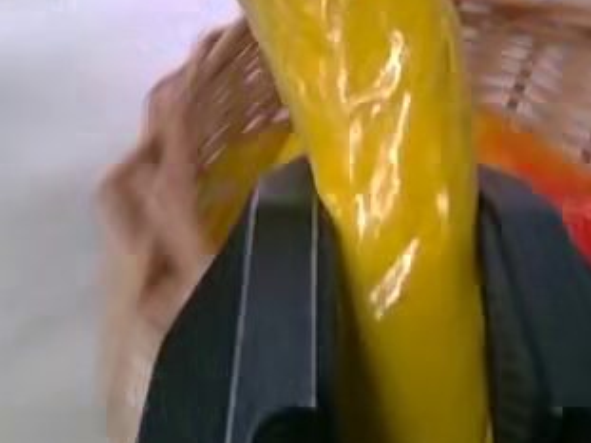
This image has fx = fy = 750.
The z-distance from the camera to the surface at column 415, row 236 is 7 cm.
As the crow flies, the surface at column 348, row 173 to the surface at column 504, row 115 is 22 cm.
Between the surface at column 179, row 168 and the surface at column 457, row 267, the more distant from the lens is the surface at column 179, row 168.
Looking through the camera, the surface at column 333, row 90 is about 8 cm away.
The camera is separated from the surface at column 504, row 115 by 29 cm.
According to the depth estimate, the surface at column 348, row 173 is 8 cm from the camera.
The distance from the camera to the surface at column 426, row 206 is 8 cm.
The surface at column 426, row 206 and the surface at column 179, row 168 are 10 cm apart.
